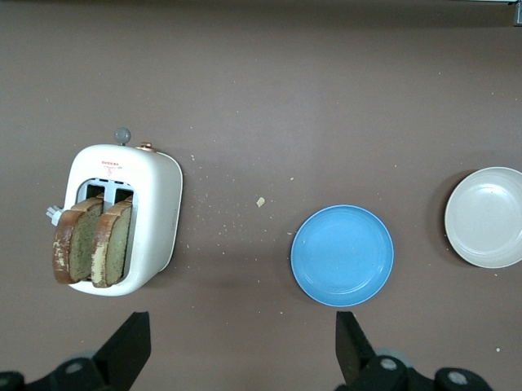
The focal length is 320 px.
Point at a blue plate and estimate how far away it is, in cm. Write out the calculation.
Position in the image: (343, 246)
Edges: (291, 256), (393, 256)
Apparent size = 393 - 291 = 102 px
True size ≈ 19.7 cm
Depth = focal length × true size / apparent size = 320 × 19.7 / 102 = 61.8 cm
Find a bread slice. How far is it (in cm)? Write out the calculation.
Position in the image: (111, 234)
Edges: (103, 287), (115, 205)
Apparent size = √((115 - 103)² + (287 - 205)²) = 83 px
True size ≈ 10.8 cm
Depth = focal length × true size / apparent size = 320 × 10.8 / 83 = 41.6 cm
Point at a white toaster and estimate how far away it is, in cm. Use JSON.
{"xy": [120, 171], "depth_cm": 44.7}
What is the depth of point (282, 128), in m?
0.607
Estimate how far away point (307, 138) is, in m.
0.609
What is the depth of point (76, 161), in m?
0.447
